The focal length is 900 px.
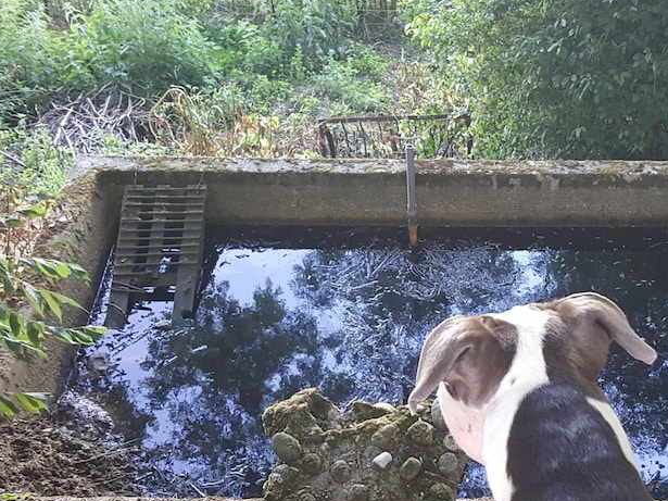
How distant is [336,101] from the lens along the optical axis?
30.9 feet

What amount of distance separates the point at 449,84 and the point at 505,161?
1.26m

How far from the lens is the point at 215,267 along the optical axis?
239 inches

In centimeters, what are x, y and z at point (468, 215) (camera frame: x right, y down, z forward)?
(91, -24, 604)

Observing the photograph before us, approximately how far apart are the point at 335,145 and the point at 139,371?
2.78m

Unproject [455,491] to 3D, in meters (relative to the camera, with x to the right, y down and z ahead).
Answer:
(0.41, 0.81, 3.01)

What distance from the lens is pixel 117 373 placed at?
5147 millimetres

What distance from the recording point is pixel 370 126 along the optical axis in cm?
792

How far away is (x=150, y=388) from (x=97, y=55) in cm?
572

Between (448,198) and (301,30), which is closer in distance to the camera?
(448,198)

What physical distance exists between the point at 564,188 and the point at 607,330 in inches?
144

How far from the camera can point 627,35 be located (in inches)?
227

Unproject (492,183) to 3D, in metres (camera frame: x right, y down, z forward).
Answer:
(1.05, -0.45, 5.90)

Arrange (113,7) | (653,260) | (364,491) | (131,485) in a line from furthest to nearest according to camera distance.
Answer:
(113,7) > (653,260) > (131,485) > (364,491)

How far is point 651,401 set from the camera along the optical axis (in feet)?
15.1

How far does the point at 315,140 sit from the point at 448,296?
2494mm

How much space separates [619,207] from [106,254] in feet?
11.0

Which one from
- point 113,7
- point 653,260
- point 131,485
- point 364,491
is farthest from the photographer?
point 113,7

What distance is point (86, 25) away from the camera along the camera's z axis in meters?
10.4

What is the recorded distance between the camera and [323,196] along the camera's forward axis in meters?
6.13

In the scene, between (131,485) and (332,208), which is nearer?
(131,485)

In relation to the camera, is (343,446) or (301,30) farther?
(301,30)

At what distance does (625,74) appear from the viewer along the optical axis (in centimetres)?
568
